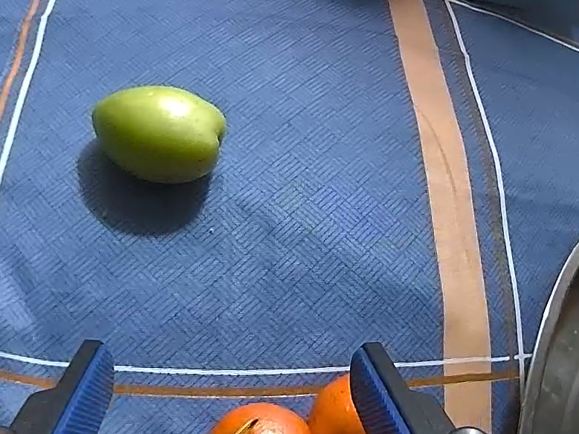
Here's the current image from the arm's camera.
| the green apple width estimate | 4.8 cm |
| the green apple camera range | 15.8 cm |
